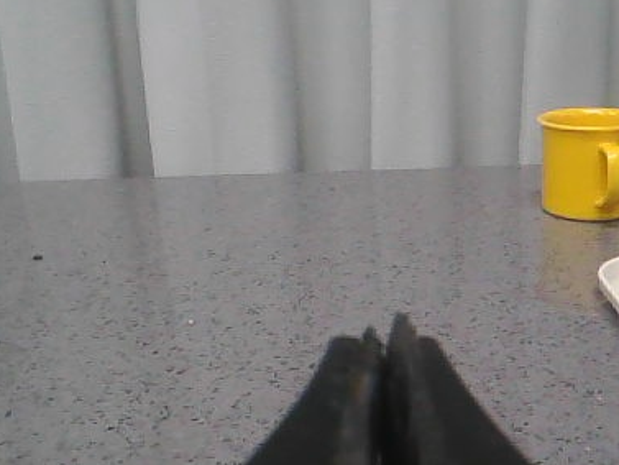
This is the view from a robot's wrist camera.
(1) please estimate depth for the spot at pixel 526,449
1) 11.5 in
2) 4.4 in
3) 7.1 in
4) 18.7 in
Solution: 1)
(2) How much more depth does the spot at pixel 125,32 have than the spot at pixel 458,403?
1) 12.6 in
2) 6.5 in
3) 24.5 in
Solution: 3)
(3) Which of these is closer to the viewer: the spot at pixel 595,170 or the spot at pixel 306,337?
1) the spot at pixel 306,337
2) the spot at pixel 595,170
Solution: 1)
(4) Camera distance of the spot at pixel 555,383?
1) 13.2 in
2) 6.3 in
3) 3.0 in
Solution: 1)
(5) Work out how far the spot at pixel 522,370 is from the camera's viewpoint.
1) 3.6 in
2) 13.7 in
3) 8.8 in
4) 5.6 in
Solution: 2)
